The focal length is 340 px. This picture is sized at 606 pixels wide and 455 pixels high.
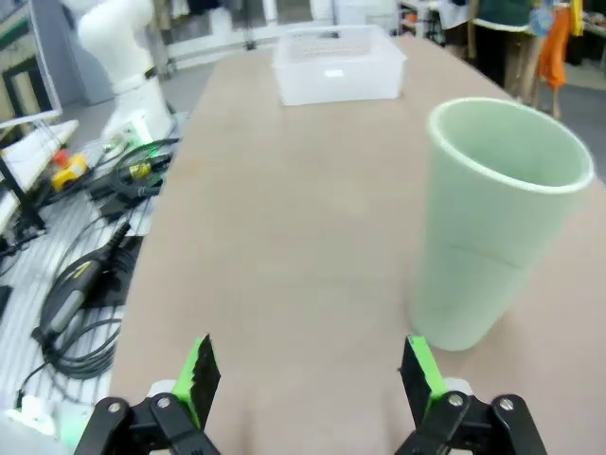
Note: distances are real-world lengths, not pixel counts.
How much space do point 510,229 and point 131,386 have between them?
0.913ft

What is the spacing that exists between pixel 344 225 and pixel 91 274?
0.394 metres

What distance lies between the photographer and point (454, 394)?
9.0 cm

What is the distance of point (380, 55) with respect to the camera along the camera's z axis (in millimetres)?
622

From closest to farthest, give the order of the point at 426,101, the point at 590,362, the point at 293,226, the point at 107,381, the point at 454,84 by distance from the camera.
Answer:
the point at 590,362, the point at 293,226, the point at 107,381, the point at 426,101, the point at 454,84

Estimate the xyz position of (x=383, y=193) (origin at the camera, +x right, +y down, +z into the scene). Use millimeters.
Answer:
(85, -50, 362)

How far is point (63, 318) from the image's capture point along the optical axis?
41.0 centimetres

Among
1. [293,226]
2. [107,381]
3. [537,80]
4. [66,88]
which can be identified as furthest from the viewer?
[66,88]

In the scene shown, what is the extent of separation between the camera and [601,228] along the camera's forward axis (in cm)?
29.1

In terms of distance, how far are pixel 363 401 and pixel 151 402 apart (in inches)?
6.49

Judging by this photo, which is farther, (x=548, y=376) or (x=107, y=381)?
(x=107, y=381)

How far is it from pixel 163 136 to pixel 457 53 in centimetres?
207.3

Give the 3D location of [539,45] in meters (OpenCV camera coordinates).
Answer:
(1.441, -1.200, 1.509)

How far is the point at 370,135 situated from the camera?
0.451 metres

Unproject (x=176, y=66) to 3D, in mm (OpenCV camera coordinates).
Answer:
(-1494, -2032, 3486)

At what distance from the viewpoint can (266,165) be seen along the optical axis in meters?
0.423

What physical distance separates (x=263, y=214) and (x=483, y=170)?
0.262m

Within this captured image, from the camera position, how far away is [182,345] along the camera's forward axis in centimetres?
26.0

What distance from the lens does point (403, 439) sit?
0.634 ft

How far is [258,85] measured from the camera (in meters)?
0.633

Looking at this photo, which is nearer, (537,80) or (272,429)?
(272,429)

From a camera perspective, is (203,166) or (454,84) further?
(454,84)

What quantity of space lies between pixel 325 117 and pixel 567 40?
486.1 cm
